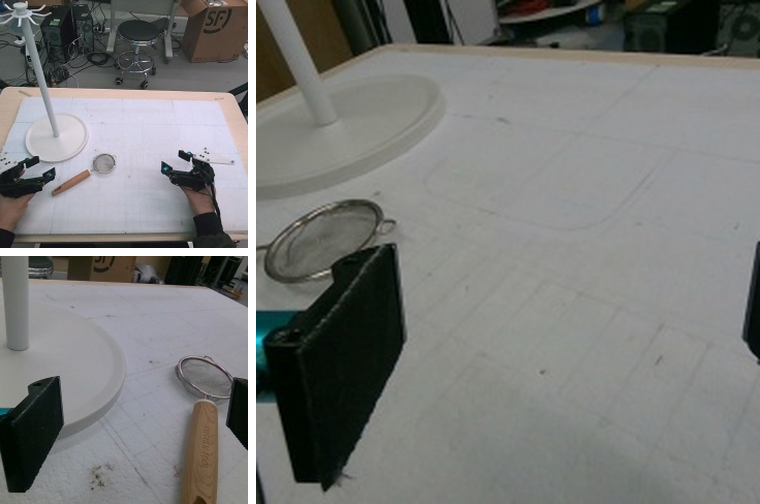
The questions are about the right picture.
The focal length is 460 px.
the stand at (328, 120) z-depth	41.0 cm
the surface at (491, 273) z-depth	22.9 cm
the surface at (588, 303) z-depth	20.0 cm
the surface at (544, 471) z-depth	14.9 cm
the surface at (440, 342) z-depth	20.2 cm
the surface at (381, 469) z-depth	16.3 cm
